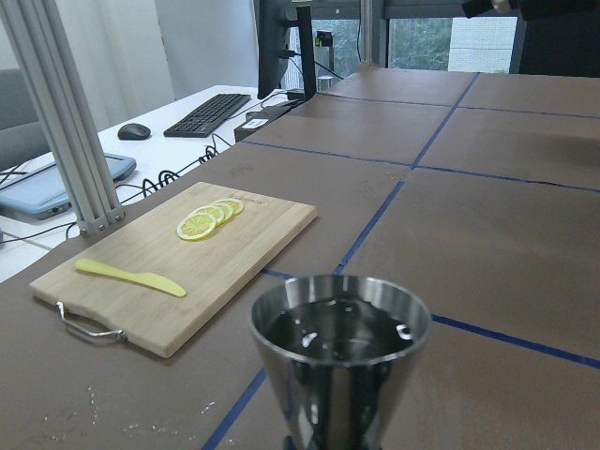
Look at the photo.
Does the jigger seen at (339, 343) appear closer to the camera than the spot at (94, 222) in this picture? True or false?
True.
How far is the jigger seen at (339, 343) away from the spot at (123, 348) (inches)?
14.8 inches.
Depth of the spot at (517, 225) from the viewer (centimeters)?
62.5 centimeters.
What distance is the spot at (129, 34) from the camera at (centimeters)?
240.5 centimeters.
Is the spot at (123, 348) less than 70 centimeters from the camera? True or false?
True.
